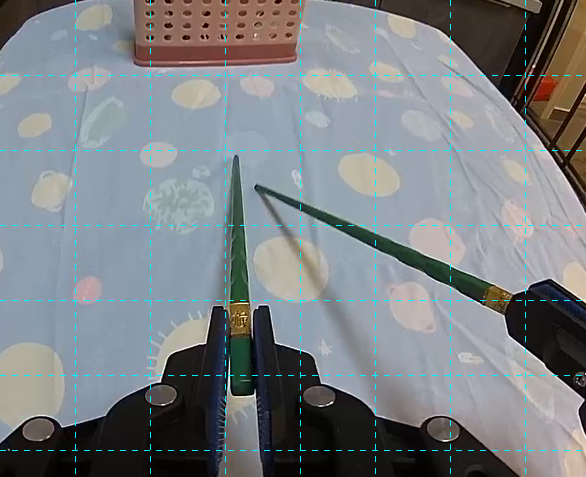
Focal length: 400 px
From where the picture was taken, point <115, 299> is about 0.224 m away.
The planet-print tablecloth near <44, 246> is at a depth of 0.231 m.
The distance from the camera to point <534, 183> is 0.385 m.
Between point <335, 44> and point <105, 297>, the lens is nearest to point <105, 297>.
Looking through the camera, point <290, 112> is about 0.367 m away.
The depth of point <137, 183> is 0.279 m.
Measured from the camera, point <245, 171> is 0.307 m away.
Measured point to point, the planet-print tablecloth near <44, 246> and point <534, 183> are 0.466 m apart.
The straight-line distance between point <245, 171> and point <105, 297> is 0.144 m.
